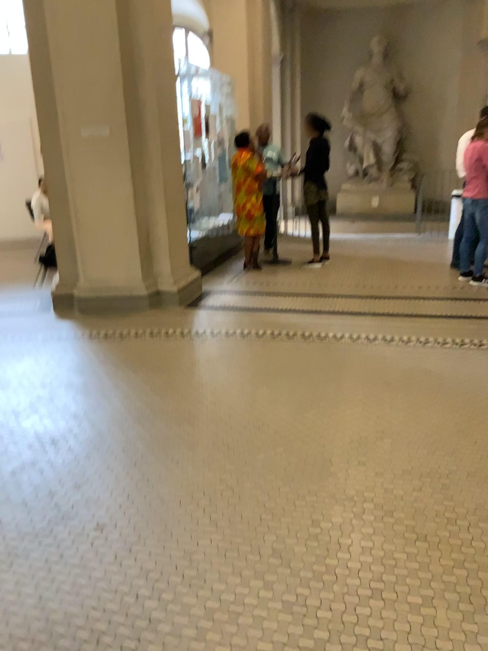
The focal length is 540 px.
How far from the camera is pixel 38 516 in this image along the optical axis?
221 cm

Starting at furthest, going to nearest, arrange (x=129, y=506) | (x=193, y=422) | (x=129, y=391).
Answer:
(x=129, y=391), (x=193, y=422), (x=129, y=506)

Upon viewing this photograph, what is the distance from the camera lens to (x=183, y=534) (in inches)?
81.7

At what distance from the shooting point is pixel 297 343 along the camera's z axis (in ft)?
13.4

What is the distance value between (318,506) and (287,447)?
47 cm

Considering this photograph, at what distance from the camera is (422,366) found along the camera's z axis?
359 centimetres

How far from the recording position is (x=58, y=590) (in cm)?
183

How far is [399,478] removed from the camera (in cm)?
238

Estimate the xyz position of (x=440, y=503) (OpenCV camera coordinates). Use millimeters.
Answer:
(791, 730, 2199)

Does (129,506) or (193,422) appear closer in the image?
(129,506)

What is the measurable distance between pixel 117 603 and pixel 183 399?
1524mm

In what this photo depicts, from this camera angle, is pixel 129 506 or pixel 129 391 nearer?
pixel 129 506

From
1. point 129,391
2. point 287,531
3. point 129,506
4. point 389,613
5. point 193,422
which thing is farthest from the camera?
point 129,391

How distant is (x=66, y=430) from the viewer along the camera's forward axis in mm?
2896

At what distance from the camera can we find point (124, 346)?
4.16m

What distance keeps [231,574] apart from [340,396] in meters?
1.51

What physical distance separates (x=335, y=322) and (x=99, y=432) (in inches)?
87.2

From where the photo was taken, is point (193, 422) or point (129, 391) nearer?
point (193, 422)

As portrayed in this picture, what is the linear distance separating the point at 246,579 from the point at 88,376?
2.12m

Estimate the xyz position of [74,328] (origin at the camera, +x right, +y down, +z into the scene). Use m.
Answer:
(-1.47, 0.04, 4.64)

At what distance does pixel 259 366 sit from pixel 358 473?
1.36m

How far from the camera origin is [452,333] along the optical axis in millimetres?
4051

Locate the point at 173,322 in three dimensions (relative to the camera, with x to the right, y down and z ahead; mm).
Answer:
(-617, -5, 4633)
